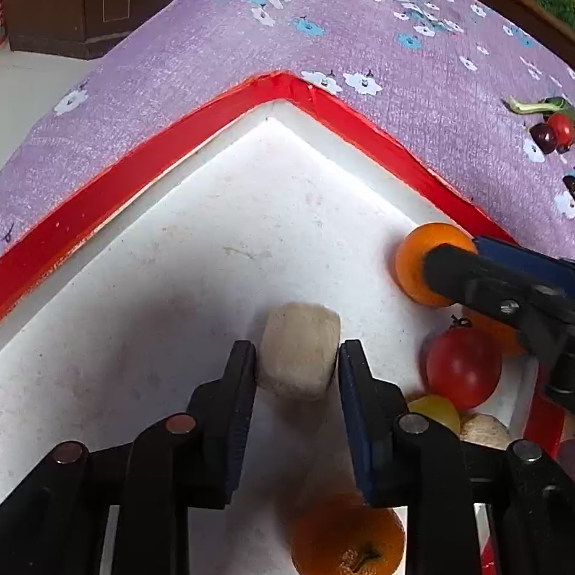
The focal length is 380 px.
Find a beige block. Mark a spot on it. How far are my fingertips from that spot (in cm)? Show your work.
Where the fingertips would meet: at (295, 353), depth ≈ 13.1 cm
Beige block: at (298, 357), depth ≈ 10.8 cm
Ahead = object depth - fingertip depth = 10.8 - 13.1 = -2.3 cm
Right of the fingertips ≈ 0.1 cm
Down from the fingertips ≈ -0.5 cm
Distance = √(ahead² + right² + down²) = √((-2.3)² + 0.1² + (-0.5)²) = 2.4 cm
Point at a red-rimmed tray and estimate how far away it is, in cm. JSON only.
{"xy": [80, 220], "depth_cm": 11.1}
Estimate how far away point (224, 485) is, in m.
0.07
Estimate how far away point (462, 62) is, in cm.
31.4
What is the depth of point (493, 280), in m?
0.11
